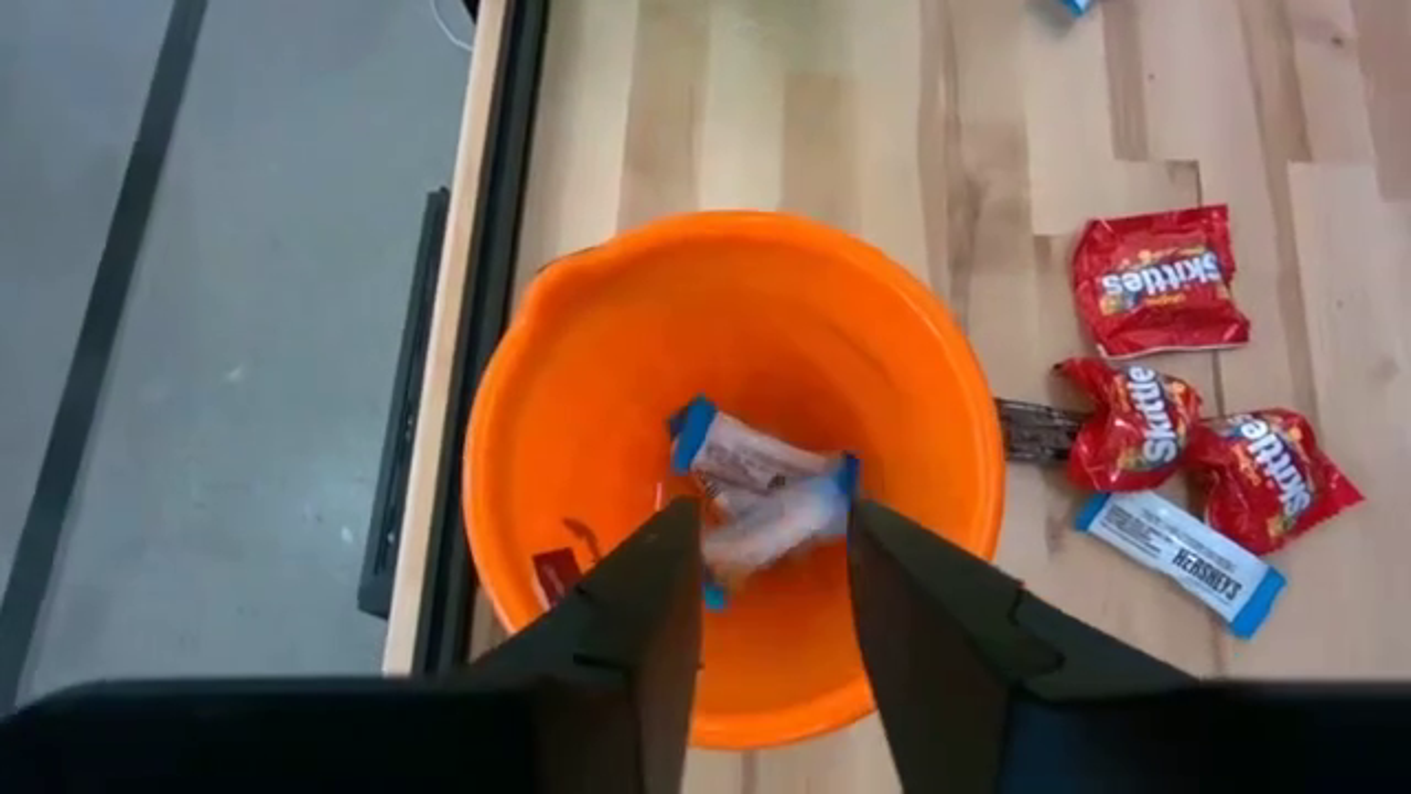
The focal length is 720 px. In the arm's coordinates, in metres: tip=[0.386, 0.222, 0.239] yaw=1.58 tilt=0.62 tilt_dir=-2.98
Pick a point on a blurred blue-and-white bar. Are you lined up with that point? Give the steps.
Blurred blue-and-white bar: pixel (777, 523)
Going straight down, the gripper lands at: (790, 574)
Gap right in the picture ≈ -0.005 m
Gap up in the picture ≈ 0.020 m
Picture right, in the arm's axes = (cos(yaw), sin(yaw)) = (cos(1.58), sin(1.58)) = (-0.009, 1.000)
Picture up, in the arm's axes = (-sin(yaw), cos(yaw)) = (-1.000, -0.009)
Move = gap right * picture right + gap up * picture up = -0.005 * (-0.009, 1.000) + 0.020 * (-1.000, -0.009) = (-0.020, -0.005) m
Goal = tip + move = (0.386, 0.222) + (-0.020, -0.005) = (0.366, 0.217) m
Length of the move = sqrt((-0.020)^2 + (-0.005)^2) = 0.021 m
Lined up (within 0.02 m)? 0.021 >= 0.02, so no
